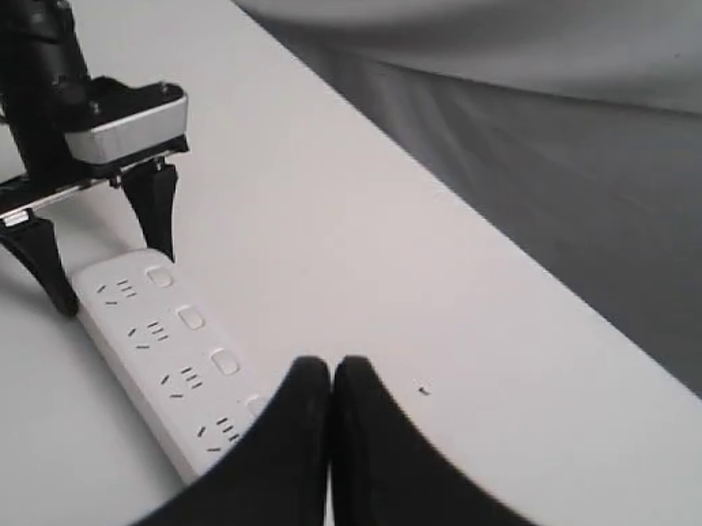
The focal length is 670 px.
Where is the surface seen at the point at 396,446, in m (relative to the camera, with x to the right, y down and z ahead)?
(0.006, 0.023, 0.085)

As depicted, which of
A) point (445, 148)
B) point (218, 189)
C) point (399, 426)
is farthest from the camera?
point (445, 148)

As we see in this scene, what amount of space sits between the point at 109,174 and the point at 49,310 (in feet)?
0.393

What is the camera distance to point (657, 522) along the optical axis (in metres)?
0.506

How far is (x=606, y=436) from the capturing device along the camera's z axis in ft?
1.803

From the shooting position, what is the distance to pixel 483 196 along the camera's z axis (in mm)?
1387

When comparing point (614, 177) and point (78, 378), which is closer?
point (78, 378)

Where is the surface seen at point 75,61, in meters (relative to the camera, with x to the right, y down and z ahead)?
(-0.170, -0.125, 0.408)

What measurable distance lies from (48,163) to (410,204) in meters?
0.371

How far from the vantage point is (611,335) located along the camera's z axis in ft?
2.110

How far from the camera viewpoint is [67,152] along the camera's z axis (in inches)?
16.46

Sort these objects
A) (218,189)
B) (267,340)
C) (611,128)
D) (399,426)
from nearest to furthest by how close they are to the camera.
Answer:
1. (399,426)
2. (267,340)
3. (218,189)
4. (611,128)

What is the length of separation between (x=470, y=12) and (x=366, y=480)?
1277 mm

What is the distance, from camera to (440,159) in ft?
4.690

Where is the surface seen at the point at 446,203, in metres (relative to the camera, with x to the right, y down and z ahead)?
(0.102, -0.064, 0.716)

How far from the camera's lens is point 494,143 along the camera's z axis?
1.318 m

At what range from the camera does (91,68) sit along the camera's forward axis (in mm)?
699

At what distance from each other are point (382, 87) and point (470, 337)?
3.230ft

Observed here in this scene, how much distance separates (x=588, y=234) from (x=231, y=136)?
793 millimetres

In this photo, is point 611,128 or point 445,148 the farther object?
point 445,148

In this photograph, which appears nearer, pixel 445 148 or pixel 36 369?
pixel 36 369

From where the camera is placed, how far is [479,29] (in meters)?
1.238

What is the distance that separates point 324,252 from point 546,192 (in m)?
0.791
